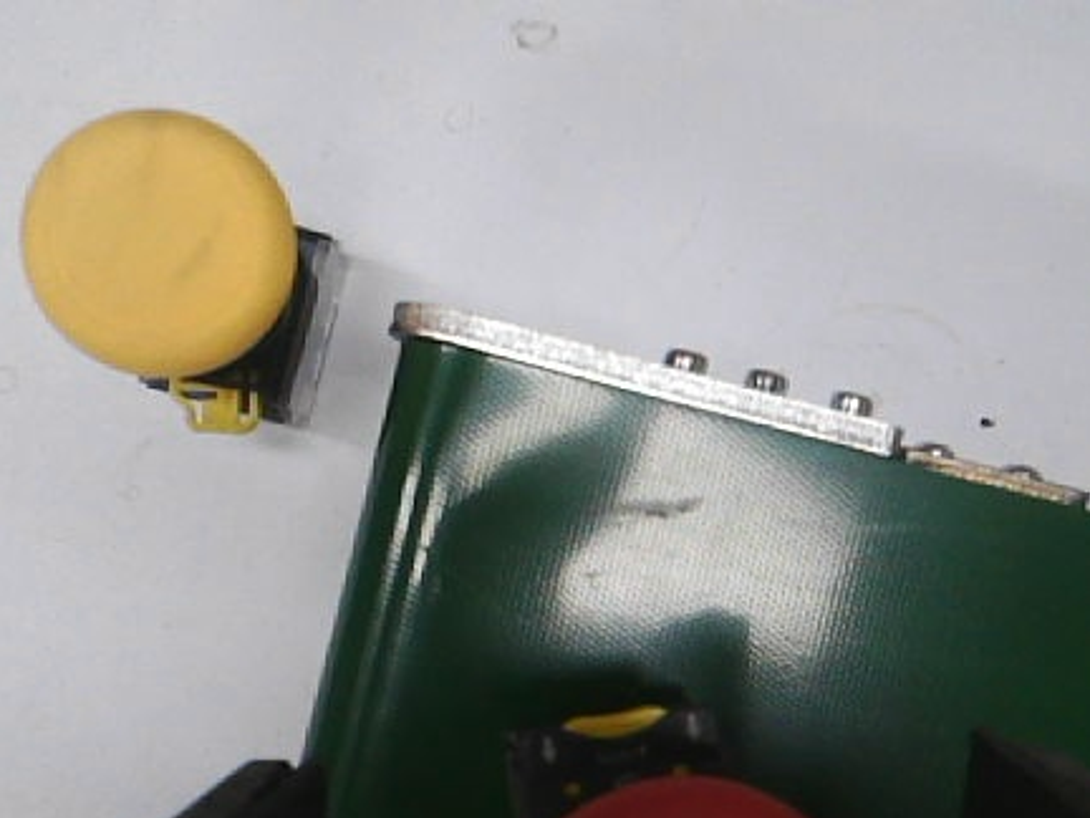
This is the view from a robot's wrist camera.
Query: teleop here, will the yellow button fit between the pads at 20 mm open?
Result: No.
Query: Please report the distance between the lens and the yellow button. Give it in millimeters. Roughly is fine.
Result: Seen from the camera, the yellow button lies at a depth of 182 mm.
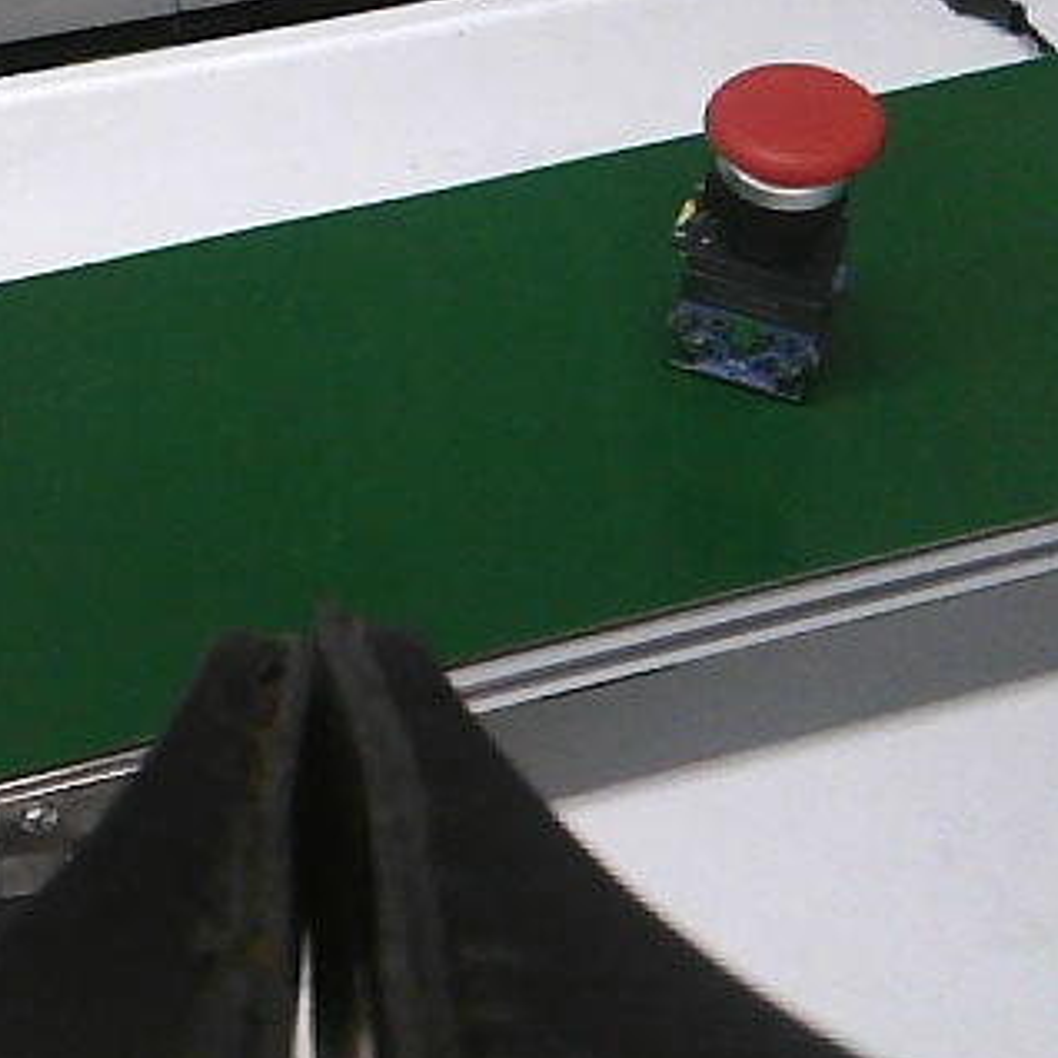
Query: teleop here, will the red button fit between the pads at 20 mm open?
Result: No.
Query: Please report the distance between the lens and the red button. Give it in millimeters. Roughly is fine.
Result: Seen from the camera, the red button lies at a depth of 356 mm.
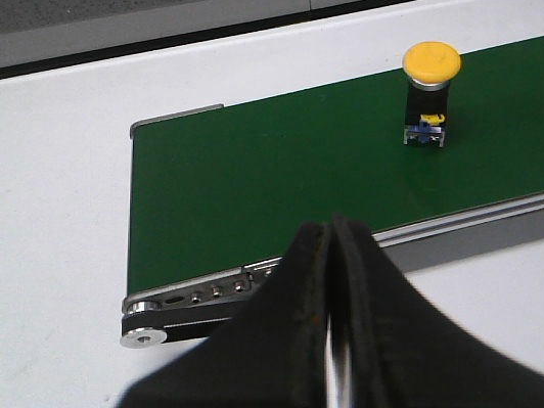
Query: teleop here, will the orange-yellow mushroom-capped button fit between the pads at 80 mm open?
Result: Yes.
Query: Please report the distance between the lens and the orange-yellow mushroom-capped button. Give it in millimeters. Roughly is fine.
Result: Seen from the camera, the orange-yellow mushroom-capped button lies at a depth of 326 mm.
